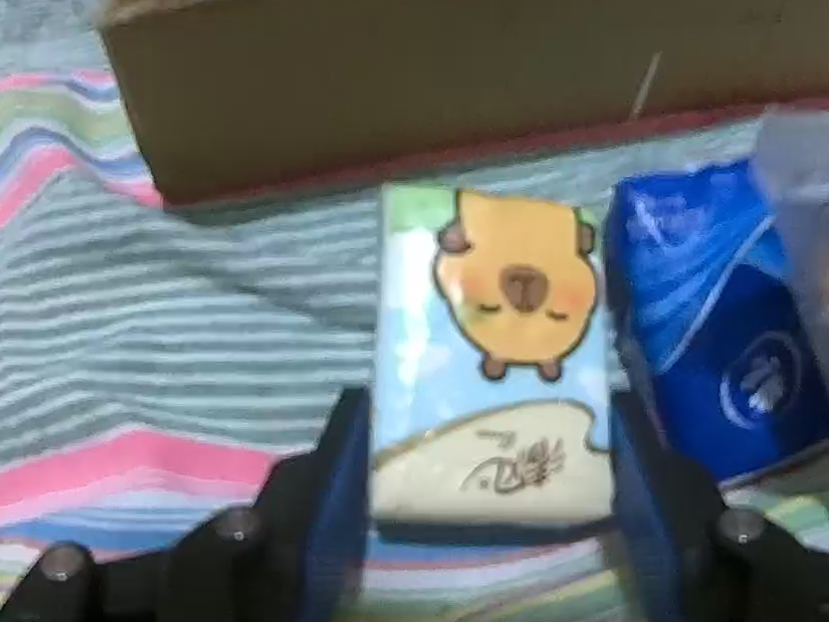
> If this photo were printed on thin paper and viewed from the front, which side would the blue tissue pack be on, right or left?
Right.
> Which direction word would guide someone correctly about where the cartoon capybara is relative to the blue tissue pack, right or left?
Left.
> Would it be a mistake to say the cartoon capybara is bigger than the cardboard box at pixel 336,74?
Yes.
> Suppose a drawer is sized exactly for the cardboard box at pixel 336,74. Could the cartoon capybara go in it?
Yes.
